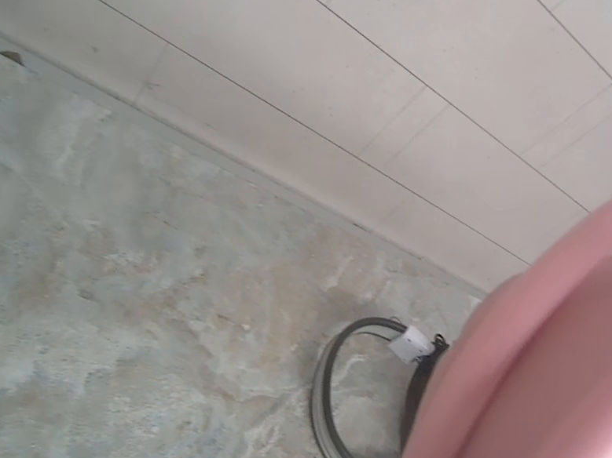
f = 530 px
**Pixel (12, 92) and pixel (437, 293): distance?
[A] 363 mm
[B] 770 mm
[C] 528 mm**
C

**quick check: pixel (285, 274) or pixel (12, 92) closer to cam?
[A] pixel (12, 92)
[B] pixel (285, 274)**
A

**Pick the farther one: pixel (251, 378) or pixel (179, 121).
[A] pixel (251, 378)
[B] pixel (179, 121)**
B

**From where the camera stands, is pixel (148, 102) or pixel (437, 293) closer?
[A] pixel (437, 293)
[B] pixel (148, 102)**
B

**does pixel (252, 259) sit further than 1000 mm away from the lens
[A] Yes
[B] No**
B

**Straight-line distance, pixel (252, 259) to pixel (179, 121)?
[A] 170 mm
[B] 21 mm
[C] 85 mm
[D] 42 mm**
A

